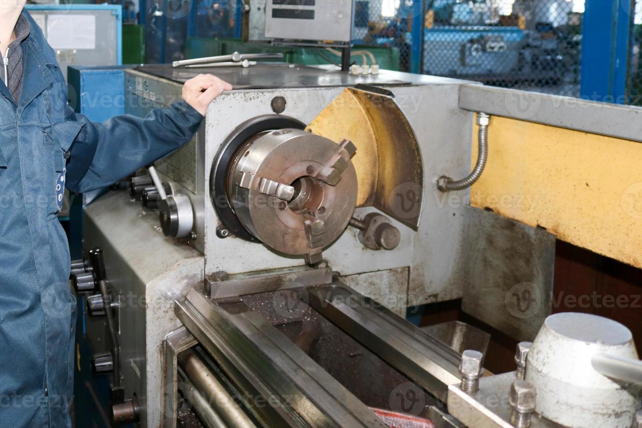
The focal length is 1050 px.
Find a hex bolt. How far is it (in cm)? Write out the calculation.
Position in the image: (471, 371)
Edge pixels: (469, 393), (472, 350)
Apparent size = sqrt((472 - 469)**2 + (393 - 350)**2) = 43 px
Real size ~ 6.9 cm
Distance = focal length * real size / apparent size = 1050 * 6.9 / 43 = 168.5 cm
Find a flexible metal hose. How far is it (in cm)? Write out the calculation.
Position in the image: (479, 165)
Edge pixels: (454, 190), (489, 116)
Apparent size = sqrt((489 - 454)**2 + (190 - 116)**2) = 82 px
Real size ~ 19.5 cm
Distance = focal length * real size / apparent size = 1050 * 19.5 / 82 = 249.7 cm
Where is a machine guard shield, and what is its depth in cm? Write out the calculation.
Position in the image: (379, 152)
Edge pixels: (344, 90), (419, 224)
Apparent size = sqrt((419 - 344)**2 + (224 - 90)**2) = 154 px
Real size ~ 35.1 cm
Distance = focal length * real size / apparent size = 1050 * 35.1 / 154 = 239.3 cm
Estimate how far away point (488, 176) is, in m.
2.558
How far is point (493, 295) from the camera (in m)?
2.590
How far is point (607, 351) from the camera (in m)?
1.515
